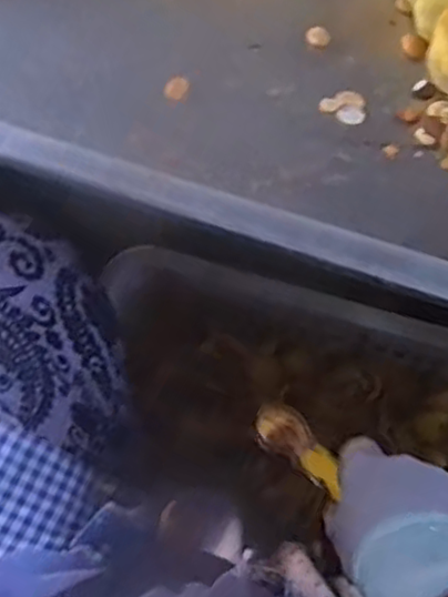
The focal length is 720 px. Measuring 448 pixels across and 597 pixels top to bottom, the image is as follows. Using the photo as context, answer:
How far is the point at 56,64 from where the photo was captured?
0.51 meters

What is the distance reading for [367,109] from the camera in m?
0.49

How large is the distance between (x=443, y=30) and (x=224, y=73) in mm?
149

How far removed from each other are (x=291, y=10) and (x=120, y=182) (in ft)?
0.68

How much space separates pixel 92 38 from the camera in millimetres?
516

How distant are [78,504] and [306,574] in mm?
150

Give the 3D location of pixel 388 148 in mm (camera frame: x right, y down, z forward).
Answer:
(111, -101, 477)

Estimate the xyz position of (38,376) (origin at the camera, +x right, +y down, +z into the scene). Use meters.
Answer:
(-0.121, 0.051, 0.483)

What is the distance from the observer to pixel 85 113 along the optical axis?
19.84 inches

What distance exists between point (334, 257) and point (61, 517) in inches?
9.12

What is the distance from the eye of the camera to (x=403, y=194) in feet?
1.54

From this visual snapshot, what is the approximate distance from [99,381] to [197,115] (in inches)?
7.75

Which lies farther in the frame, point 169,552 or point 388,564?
point 169,552

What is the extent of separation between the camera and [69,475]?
46.6 centimetres

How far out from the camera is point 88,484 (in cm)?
47.2

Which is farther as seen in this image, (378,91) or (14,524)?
(378,91)

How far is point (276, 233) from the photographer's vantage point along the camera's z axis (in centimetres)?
41.6

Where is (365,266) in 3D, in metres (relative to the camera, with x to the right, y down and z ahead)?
(0.081, -0.018, 0.408)

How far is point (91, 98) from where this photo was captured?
1.656 feet

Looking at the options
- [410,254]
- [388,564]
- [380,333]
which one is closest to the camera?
[388,564]

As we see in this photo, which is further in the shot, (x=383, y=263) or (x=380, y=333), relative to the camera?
(x=380, y=333)

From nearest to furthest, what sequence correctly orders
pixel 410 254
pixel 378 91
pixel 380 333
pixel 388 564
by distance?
pixel 388 564 < pixel 410 254 < pixel 378 91 < pixel 380 333

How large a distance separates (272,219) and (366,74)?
0.15 m
